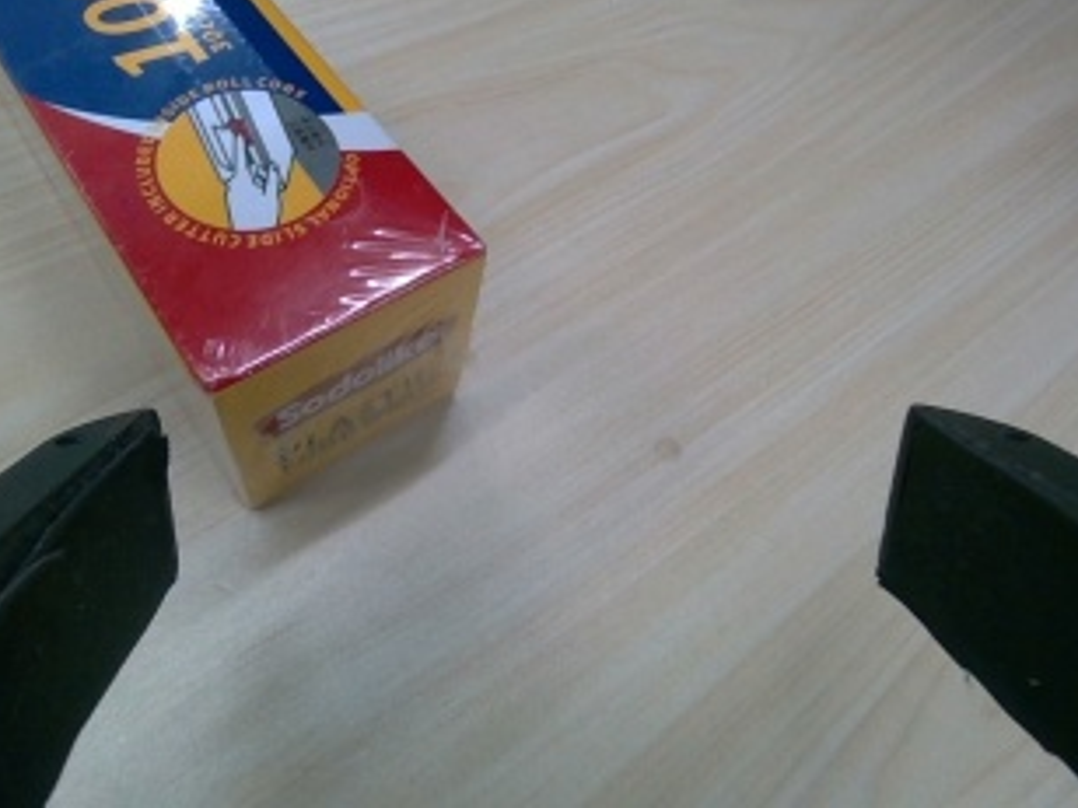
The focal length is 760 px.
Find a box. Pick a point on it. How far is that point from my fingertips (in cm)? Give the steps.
Where the fingertips would meet: at (520, 432), depth ≈ 11.2 cm
Box: at (271, 232), depth ≈ 12.0 cm
Forward = object depth - fingertip depth = 12.0 - 11.2 = 0.8 cm
Right of the fingertips ≈ -3.9 cm
Down from the fingertips ≈ -3.1 cm
Total distance = sqrt(forward^2 + right^2 + down^2) = sqrt(0.8^2 + (-3.9)^2 + (-3.1)^2) = 5.0 cm
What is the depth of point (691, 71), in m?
0.237
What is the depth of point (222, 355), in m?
0.110
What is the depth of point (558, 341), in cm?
18.1
